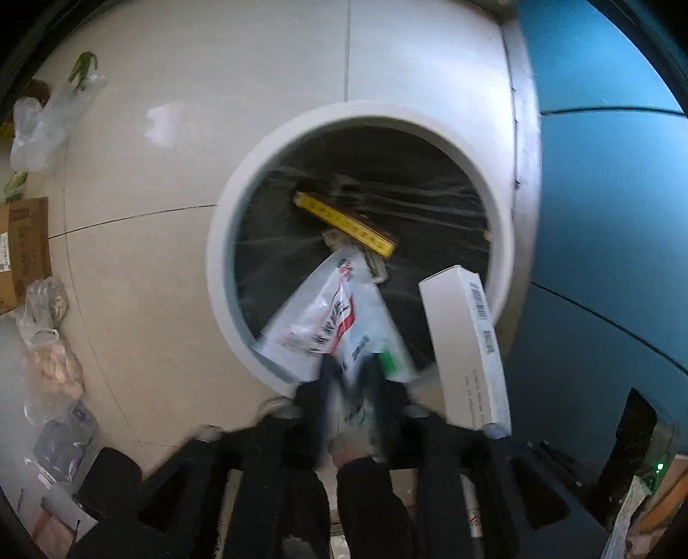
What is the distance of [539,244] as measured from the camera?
37.8 centimetres

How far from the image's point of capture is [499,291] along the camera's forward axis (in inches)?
8.11

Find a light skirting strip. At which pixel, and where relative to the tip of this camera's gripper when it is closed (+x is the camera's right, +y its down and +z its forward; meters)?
(523, 129), offset (0.370, -0.363, 0.235)

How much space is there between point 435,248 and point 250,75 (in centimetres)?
39.5

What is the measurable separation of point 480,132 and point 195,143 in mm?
529

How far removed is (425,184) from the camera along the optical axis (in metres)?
0.235

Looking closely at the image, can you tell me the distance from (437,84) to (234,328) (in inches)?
20.48

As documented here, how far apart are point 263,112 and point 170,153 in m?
0.167

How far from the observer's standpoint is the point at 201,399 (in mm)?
472

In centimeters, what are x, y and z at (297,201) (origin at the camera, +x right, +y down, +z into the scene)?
(-5.3, -10.1, 28.5)

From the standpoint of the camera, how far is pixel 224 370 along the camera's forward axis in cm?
46.1

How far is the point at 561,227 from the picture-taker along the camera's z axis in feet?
1.055

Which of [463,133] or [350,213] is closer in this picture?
[350,213]

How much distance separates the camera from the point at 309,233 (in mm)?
310

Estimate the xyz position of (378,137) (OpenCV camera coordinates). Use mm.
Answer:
(28, -121, 183)

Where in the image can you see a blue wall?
[602,194]

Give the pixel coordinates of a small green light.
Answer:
[659,465]

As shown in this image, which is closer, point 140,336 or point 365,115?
point 365,115

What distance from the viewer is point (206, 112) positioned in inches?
11.96

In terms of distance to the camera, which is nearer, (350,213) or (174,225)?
(350,213)
